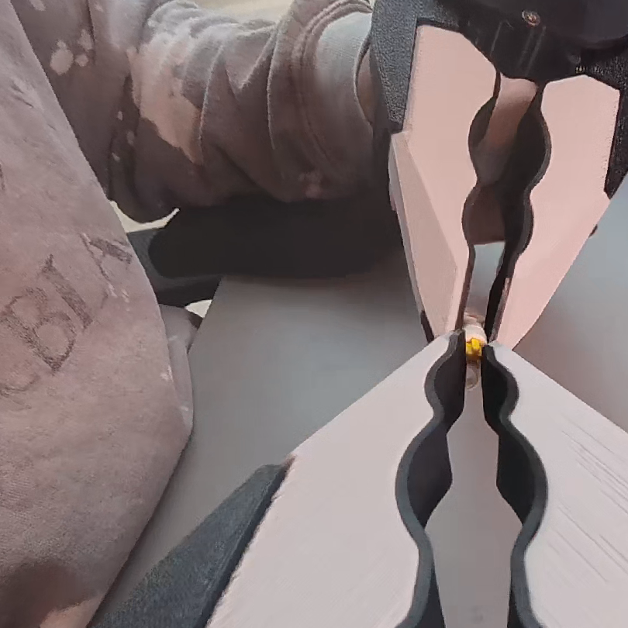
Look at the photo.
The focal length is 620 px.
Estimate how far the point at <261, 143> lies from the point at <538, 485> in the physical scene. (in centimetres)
about 30.3 centimetres
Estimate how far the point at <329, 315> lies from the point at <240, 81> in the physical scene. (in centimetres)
about 12.4 centimetres
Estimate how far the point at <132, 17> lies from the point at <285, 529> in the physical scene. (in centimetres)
about 35.7 centimetres
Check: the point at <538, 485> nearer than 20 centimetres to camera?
yes
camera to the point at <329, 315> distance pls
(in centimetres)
about 33.2 centimetres
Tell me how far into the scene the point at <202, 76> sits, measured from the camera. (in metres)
about 0.368 metres
